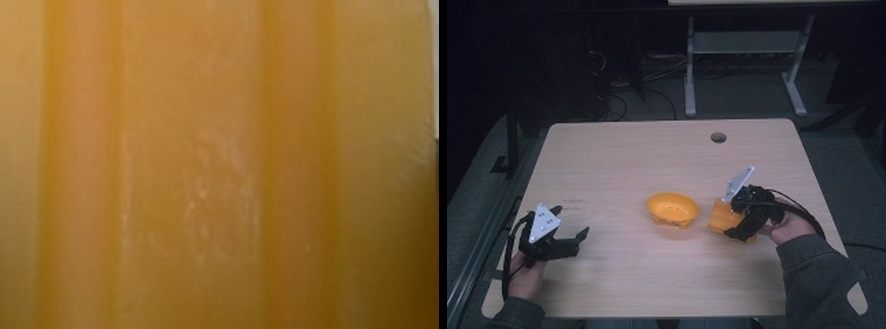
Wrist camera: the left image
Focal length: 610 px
depth to the bar seen at (189, 136) (inches): 3
the spot at pixel (223, 310) depth (inches): 3
the spot at pixel (195, 122) distance from lens (inches): 3
